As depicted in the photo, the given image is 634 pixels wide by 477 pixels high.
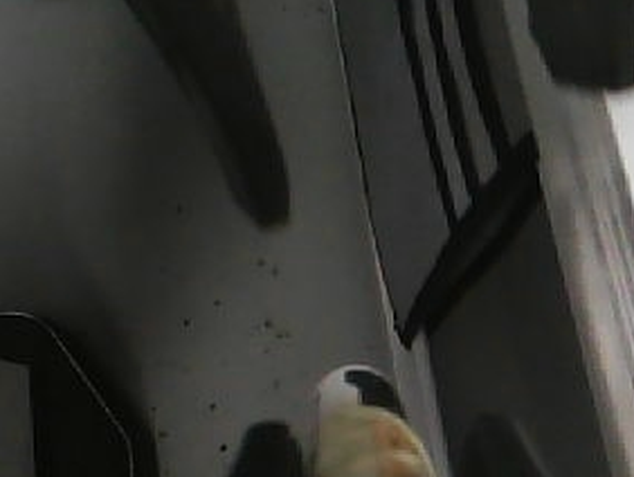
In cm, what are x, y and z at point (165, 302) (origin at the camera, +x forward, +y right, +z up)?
(114.2, -15.6, -6.6)

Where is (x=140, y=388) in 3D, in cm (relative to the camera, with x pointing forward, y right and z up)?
(111.0, -17.5, -14.8)

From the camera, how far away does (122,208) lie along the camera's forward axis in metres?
1.176

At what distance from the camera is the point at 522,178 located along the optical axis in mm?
449

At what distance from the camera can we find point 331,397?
5.33 inches

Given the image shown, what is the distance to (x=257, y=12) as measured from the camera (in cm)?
125.9

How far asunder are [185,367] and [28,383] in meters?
0.231

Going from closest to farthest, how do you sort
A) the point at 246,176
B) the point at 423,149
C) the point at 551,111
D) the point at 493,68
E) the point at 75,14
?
the point at 246,176, the point at 551,111, the point at 493,68, the point at 423,149, the point at 75,14

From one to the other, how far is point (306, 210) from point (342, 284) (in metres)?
0.091

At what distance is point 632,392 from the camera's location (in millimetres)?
261

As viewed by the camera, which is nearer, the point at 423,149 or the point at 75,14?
the point at 423,149

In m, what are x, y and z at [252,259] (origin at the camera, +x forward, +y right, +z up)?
(1.162, -0.067, -0.022)

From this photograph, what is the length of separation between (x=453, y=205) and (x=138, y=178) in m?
0.725

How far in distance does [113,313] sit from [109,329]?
1.7cm

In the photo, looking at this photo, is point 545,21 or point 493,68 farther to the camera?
point 493,68

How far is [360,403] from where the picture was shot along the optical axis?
133 millimetres

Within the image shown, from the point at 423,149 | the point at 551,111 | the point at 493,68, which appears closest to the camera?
the point at 551,111

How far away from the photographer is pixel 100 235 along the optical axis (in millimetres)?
1163

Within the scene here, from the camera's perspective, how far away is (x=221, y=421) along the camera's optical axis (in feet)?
3.624

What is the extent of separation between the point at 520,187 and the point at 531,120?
16.7 cm

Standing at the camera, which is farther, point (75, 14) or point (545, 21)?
point (75, 14)

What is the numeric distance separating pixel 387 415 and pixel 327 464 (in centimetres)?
1.8

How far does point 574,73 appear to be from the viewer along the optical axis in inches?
6.63
